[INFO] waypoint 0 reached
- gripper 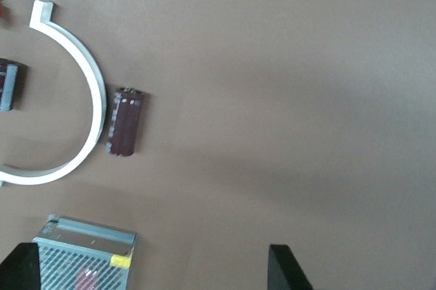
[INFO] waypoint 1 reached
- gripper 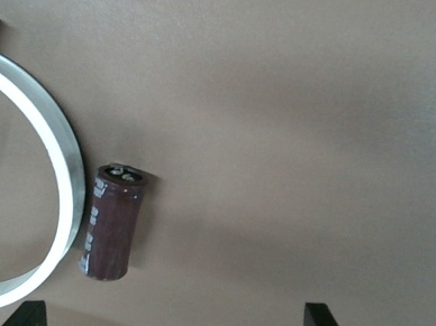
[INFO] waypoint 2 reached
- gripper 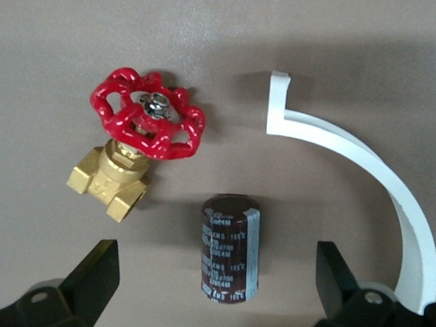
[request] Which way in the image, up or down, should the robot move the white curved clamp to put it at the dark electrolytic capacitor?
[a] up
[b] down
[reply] a
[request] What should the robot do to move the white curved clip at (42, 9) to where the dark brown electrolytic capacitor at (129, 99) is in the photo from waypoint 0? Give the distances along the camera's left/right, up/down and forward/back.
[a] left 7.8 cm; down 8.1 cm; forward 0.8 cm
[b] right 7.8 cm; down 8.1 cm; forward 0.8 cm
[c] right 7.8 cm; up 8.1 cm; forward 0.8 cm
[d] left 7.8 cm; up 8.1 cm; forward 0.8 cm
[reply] b
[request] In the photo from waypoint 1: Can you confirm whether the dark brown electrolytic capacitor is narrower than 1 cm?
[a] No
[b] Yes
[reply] a
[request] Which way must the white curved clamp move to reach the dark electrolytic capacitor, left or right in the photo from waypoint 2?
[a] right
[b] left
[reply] b
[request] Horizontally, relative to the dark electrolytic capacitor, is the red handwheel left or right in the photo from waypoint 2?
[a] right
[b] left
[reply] b
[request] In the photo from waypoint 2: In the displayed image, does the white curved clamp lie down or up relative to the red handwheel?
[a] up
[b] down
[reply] b
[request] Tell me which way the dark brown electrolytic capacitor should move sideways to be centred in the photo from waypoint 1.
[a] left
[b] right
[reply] b
